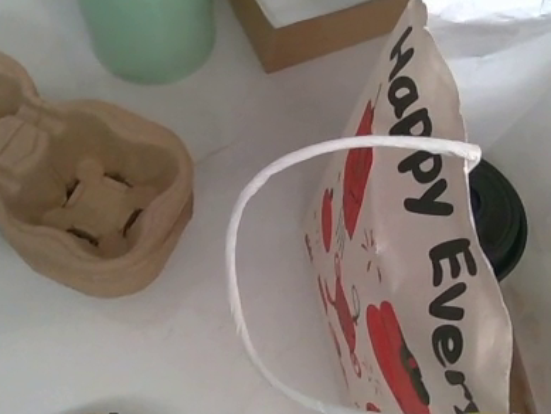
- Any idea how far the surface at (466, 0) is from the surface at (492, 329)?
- 116mm.
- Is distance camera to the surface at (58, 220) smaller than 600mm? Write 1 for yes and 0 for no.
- 1
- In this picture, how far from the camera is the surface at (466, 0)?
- 198mm.
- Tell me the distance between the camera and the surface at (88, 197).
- 369mm.
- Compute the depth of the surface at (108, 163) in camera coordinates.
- 373mm.
